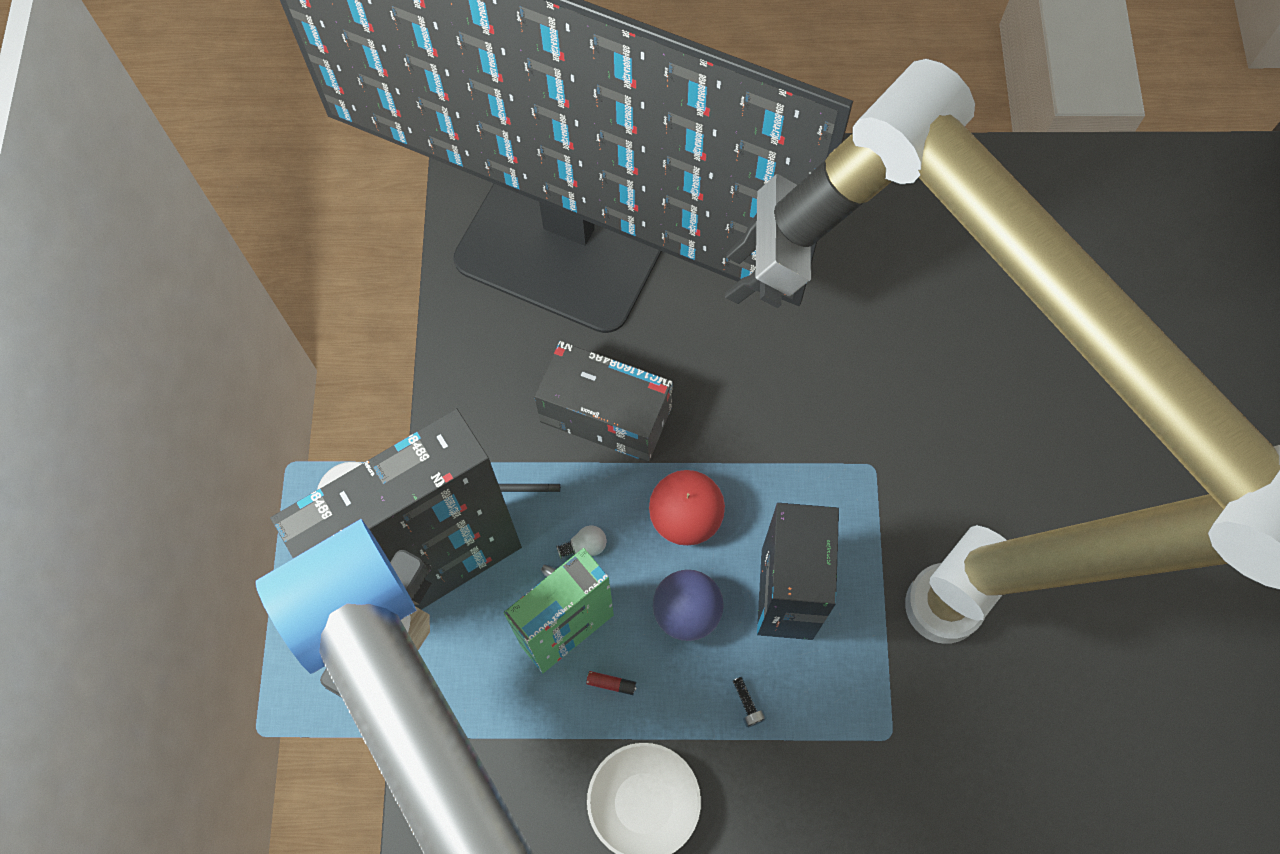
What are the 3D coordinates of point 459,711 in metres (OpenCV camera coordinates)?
(-0.185, 0.292, 1.273)

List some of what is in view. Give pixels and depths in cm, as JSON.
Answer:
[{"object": "ball", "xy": [688, 605], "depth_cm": 123.7}]

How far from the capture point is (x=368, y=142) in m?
2.403

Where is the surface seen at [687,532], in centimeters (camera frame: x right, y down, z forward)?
(4.9, 10.9, 127.8)

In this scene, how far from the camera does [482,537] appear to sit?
48.28 inches

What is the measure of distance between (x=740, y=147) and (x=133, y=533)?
839 mm

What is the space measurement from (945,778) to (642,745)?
308 millimetres

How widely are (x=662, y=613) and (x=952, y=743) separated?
1.062ft

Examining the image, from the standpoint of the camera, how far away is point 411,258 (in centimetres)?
231.3

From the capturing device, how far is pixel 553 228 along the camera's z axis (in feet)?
4.748

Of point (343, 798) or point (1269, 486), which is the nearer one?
point (1269, 486)

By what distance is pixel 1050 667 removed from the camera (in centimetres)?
128.5

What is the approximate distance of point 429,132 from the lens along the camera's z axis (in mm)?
1347

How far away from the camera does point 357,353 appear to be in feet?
7.366

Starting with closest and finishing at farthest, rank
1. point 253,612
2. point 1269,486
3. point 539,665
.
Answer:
1. point 1269,486
2. point 539,665
3. point 253,612

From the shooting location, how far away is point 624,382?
1.316 meters

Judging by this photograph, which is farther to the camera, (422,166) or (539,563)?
(422,166)

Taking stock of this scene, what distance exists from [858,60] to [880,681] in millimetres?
1553
